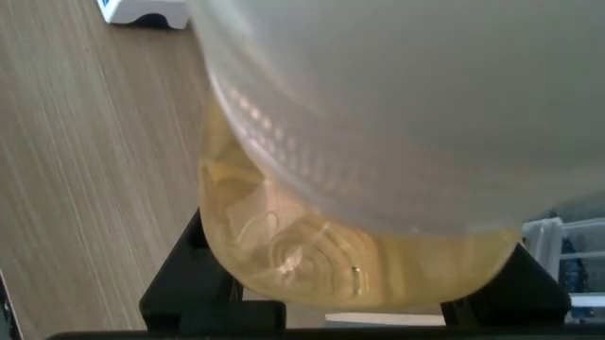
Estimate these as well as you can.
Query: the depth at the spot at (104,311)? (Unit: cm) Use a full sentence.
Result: In this image, the depth of the spot at (104,311) is roughly 27.9 centimetres.
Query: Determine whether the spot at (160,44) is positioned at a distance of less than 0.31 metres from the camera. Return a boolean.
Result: False
